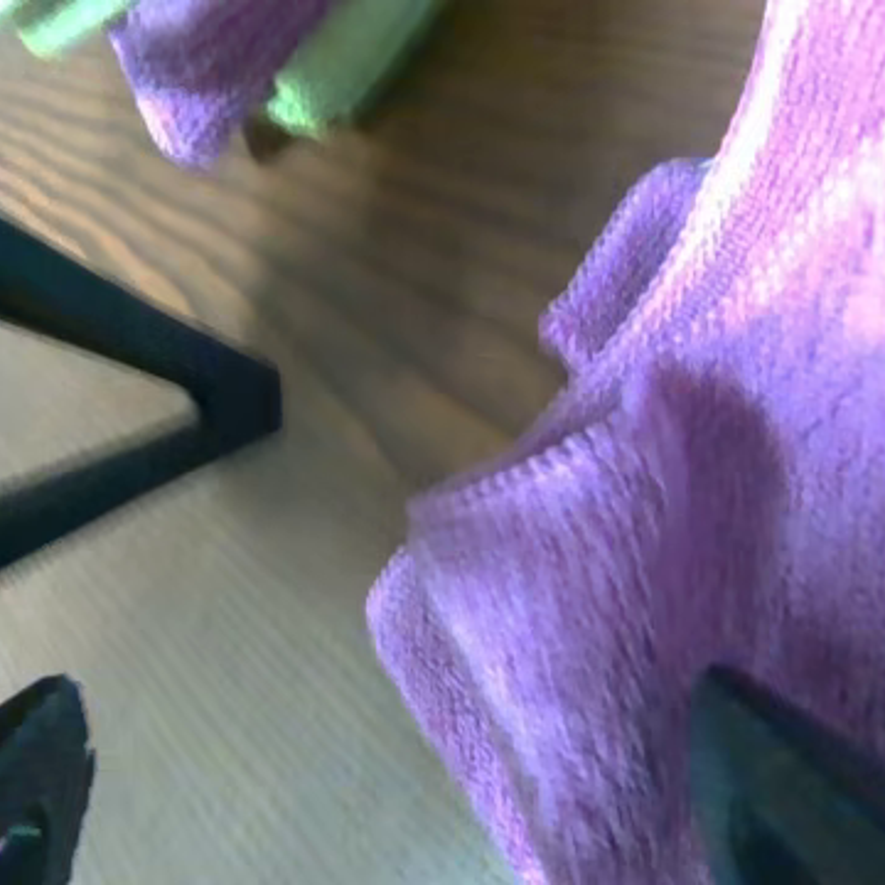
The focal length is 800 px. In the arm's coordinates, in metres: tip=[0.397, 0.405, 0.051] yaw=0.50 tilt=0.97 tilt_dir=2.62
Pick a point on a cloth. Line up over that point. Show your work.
Cloth: at (822, 495)
Spot straight below the gripper: (572, 731)
Gap right in the picture ~ 0.045 m
Gap up in the picture ~ 0.035 m
Picture right, in the arm's axes = (cos(yaw), sin(yaw)) = (cos(0.50), sin(0.50)) = (0.878, 0.479)
Picture up, in the arm's axes = (-sin(yaw), cos(yaw)) = (-0.479, 0.878)
Move = gap right * picture right + gap up * picture up = 0.045 * (0.878, 0.479) + 0.035 * (-0.479, 0.878) = (0.023, 0.052) m
Target = tip + move = (0.397, 0.405) + (0.023, 0.052) = (0.420, 0.457) m
Distance to move = sqrt(0.023**2 + 0.052**2) = 0.057 m
Lined up before moving (within 0.02 m)? 0.057 >= 0.02, so no
